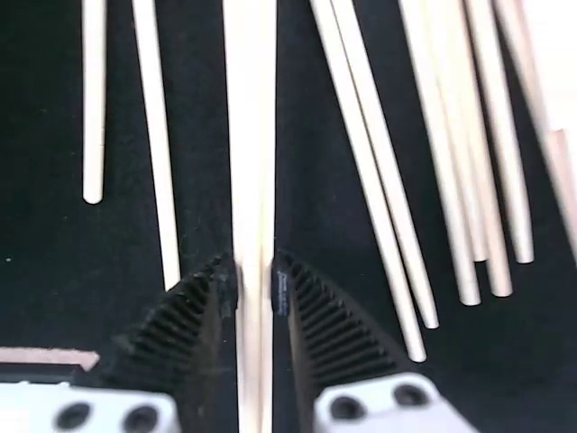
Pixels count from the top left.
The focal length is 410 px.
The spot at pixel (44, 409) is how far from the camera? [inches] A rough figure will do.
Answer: 3 inches.
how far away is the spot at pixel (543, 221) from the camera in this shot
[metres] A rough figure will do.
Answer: 0.16 metres.
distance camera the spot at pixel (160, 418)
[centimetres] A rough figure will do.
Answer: 7 centimetres.
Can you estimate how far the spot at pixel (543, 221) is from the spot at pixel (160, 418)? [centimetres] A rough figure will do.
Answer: 16 centimetres.
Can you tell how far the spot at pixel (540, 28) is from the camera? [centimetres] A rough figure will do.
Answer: 13 centimetres.
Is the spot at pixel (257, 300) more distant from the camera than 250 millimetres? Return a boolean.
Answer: False
